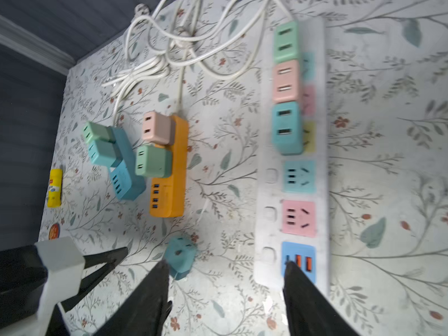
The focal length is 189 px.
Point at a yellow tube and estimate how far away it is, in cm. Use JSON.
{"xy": [55, 189], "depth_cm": 50.9}
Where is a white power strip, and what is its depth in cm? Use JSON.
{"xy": [267, 203], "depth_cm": 22.2}
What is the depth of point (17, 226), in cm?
53.2
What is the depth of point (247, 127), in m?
0.286
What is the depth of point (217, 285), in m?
0.265
